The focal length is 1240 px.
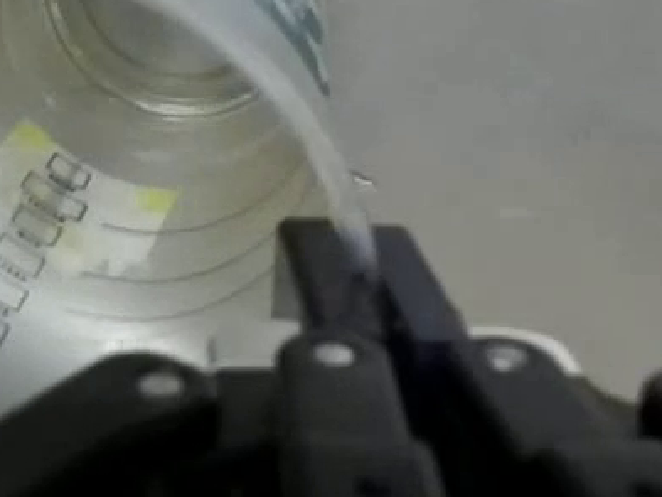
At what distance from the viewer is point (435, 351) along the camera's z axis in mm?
139

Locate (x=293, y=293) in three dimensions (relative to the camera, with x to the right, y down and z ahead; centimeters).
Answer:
(-0.5, 0.6, 15.4)

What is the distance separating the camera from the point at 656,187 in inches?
11.91

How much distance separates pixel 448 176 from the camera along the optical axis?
0.996 ft

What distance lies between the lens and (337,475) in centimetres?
10.2

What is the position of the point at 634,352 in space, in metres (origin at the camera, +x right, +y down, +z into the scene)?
(0.074, 0.025, 0.326)

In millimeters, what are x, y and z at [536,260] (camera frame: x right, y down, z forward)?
(49, 2, 314)

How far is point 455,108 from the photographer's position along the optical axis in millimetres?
294

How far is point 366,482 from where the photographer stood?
4.01 inches

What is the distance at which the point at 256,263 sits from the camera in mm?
231

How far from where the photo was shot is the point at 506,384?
0.420 ft

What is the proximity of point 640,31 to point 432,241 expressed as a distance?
2.75 inches

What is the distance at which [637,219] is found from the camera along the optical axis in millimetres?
307
